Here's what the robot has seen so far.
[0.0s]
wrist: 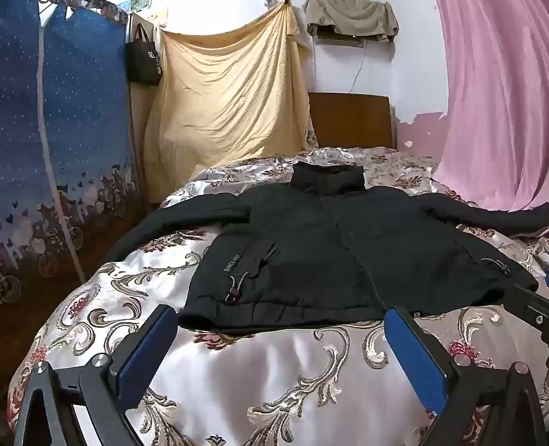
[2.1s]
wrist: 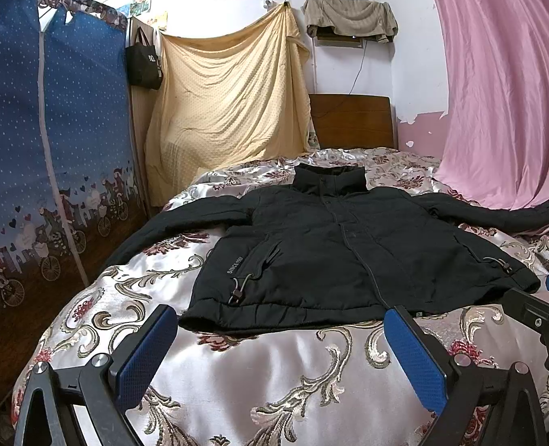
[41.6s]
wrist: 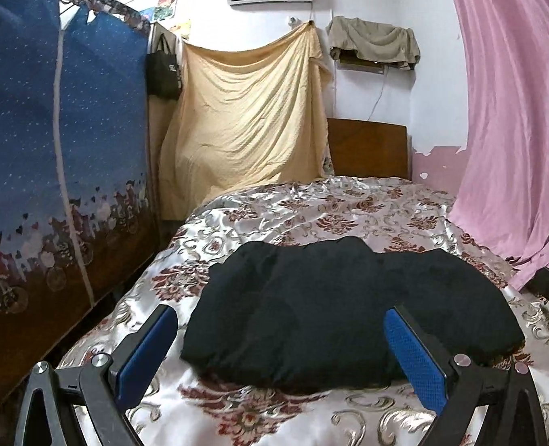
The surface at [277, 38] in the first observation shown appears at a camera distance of 145.2 centimetres.
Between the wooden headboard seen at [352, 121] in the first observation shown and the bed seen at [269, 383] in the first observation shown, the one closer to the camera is the bed.
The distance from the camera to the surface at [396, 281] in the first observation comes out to 28.6 centimetres.
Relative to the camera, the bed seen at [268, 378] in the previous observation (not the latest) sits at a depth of 15.8 centimetres.
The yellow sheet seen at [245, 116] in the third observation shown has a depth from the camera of 148.1 centimetres.
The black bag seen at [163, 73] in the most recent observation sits 117.4 centimetres from the camera.
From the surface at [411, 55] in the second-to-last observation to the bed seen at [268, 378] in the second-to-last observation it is 204.8 centimetres.
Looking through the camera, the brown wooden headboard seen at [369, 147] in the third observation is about 172.8 centimetres away.
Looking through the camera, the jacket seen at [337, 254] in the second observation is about 34.9 centimetres away.
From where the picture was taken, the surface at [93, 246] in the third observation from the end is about 76.9 centimetres away.
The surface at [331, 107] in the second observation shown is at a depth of 172.5 centimetres.
